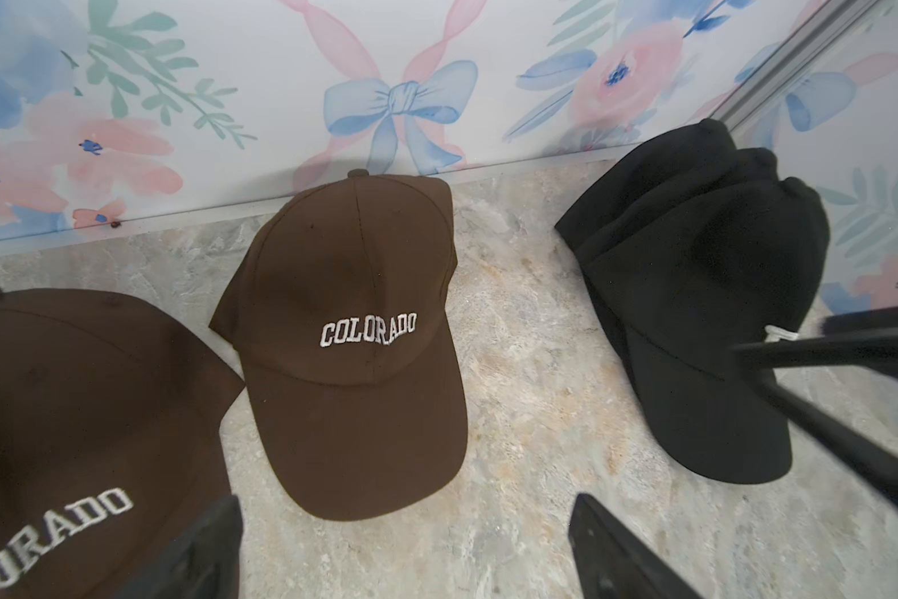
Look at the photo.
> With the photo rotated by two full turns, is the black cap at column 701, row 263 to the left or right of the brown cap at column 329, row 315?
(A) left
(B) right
B
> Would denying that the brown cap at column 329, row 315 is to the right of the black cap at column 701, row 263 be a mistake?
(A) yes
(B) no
B
